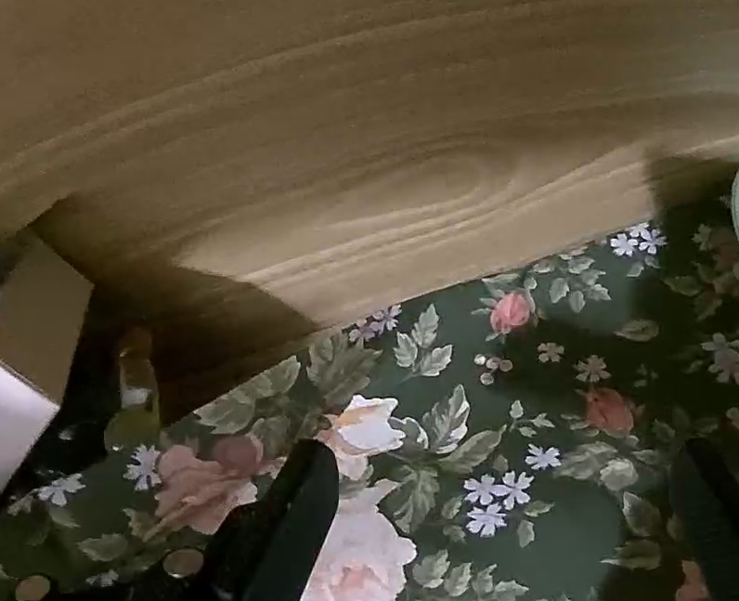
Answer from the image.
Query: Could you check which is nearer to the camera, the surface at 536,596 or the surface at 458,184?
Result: The surface at 536,596.
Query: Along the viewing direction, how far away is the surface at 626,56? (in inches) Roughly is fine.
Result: Approx. 7 in.
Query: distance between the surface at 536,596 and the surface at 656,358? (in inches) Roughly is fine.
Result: Approx. 4 in.
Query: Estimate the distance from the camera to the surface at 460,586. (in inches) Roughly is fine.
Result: Approx. 7 in.
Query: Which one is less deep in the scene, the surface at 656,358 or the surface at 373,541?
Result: The surface at 373,541.
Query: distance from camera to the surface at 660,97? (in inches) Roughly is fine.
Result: Approx. 8 in.
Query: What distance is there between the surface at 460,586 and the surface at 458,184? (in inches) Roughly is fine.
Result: Approx. 6 in.
